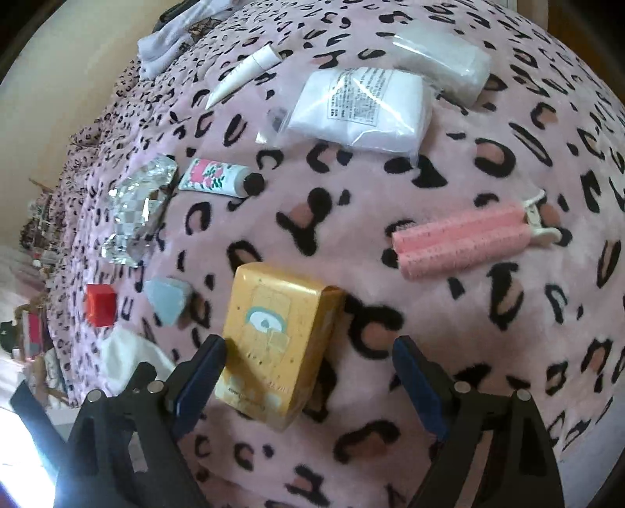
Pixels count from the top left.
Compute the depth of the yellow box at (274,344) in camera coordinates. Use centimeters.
The yellow box at (274,344) sits about 10.6 centimeters away.
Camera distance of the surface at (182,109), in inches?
Its depth is about 10.4 inches.
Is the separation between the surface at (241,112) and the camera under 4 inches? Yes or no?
No.
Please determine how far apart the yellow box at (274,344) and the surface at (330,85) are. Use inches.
6.5 inches
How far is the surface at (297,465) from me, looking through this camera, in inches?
Around 5.1 inches.
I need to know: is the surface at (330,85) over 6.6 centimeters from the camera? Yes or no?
Yes.
